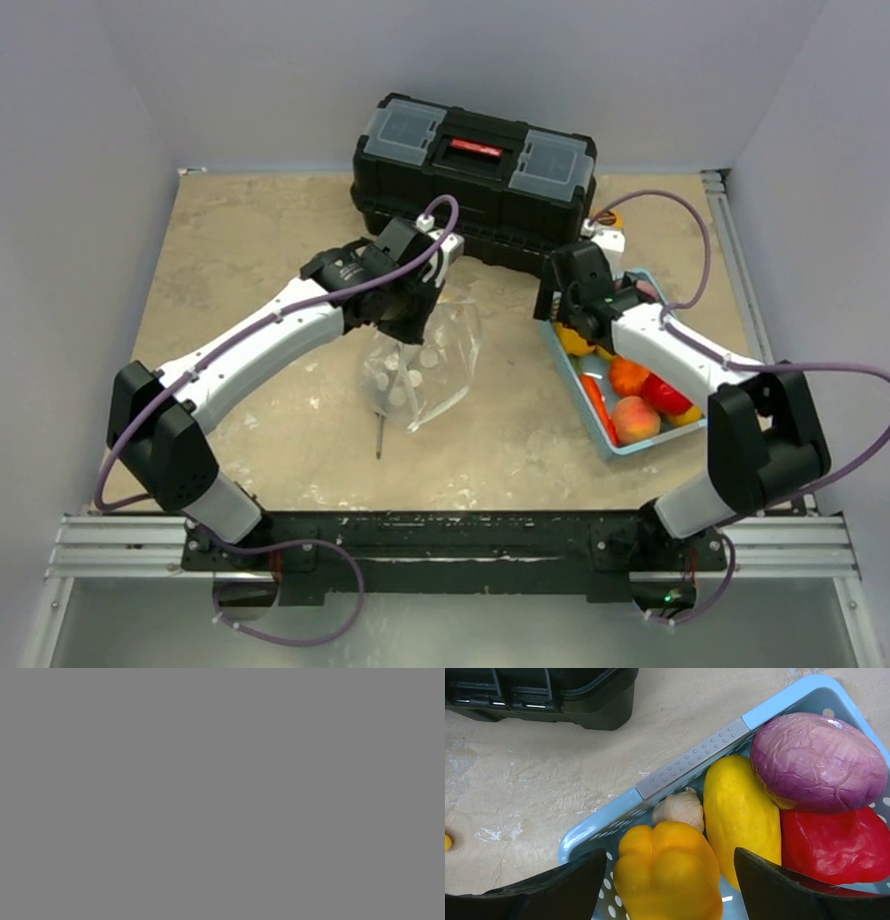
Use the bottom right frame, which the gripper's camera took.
> Left of the end effector or right of it, where's the purple cabbage at pixel column 818, row 762?
right
> Could you work out how far sideways the hand has to go to line up with the long yellow fruit at pixel column 741, row 815, in centimetres? No need to be exact.
right by 5
> Question for the scene: gripper goes 2 centimetres ahead in its facing direction — is the red pepper at pixel column 838, row 847 still beyond it?
no
> fingertips to the garlic bulb at pixel column 678, row 810, forward component along the gripper's pointing direction only, in centimetres? No need to be exact. Number only.
4
> Looking at the image, how far left or right of the fingertips is the red pepper at pixel column 838, row 847, in centimetres? No need to be exact.
right by 12
